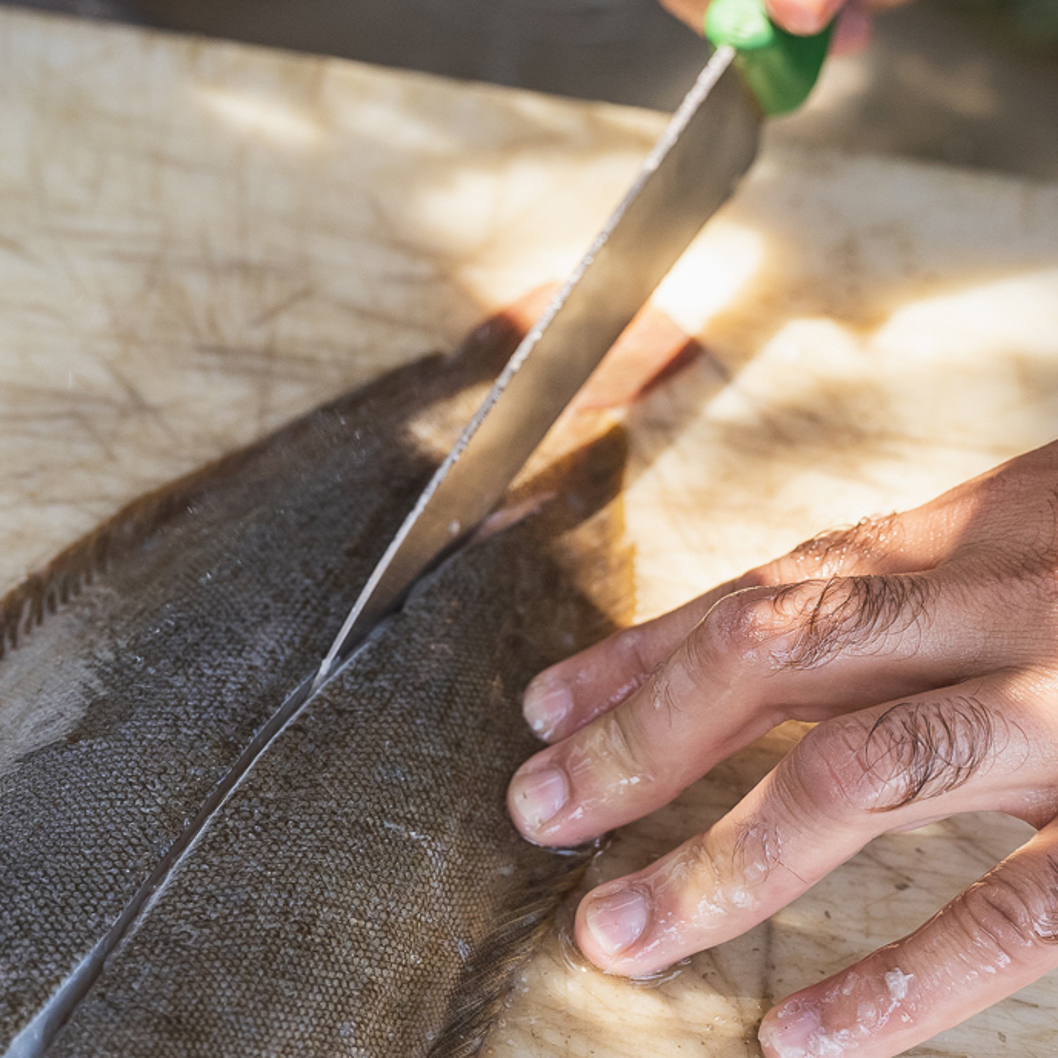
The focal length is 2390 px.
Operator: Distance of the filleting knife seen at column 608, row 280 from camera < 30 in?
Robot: yep
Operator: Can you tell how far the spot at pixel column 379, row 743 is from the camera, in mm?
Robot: 422 mm from the camera.
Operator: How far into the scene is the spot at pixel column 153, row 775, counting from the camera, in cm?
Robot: The spot at pixel column 153, row 775 sits about 40.9 cm away.
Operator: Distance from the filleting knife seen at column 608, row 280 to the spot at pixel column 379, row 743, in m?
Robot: My estimate is 0.124 m.
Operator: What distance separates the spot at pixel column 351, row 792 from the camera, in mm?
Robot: Estimated at 415 mm.
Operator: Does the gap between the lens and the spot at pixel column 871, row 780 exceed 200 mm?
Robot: yep
